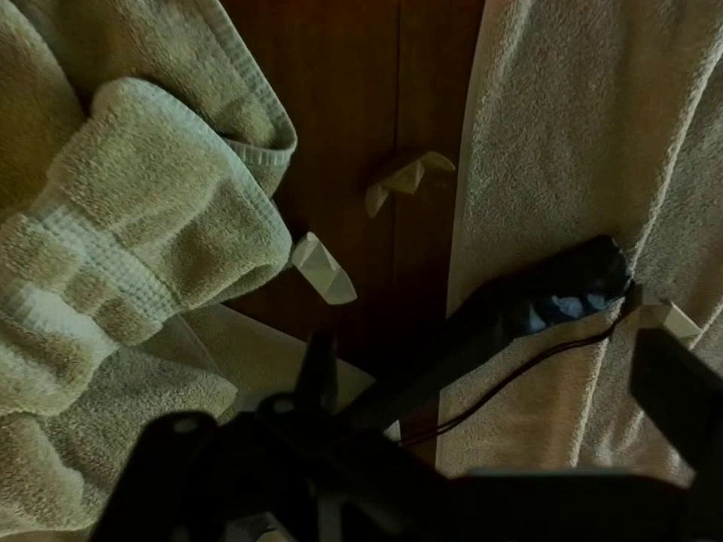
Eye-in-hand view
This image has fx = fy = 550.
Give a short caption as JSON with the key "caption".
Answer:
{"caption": "Towels, pale faceted pieces and a long black object on a dark brown surface"}
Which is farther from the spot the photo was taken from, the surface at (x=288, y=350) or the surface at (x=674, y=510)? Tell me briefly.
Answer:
The surface at (x=288, y=350).
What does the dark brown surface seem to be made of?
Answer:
It seems to be made of wood.
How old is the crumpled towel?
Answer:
The photo can't show how old the towel is.
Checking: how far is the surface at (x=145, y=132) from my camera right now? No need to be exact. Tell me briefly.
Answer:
About 32 centimeters.
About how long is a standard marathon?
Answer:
About 42.2 kilometres
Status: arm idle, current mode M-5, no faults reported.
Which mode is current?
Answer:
M-5
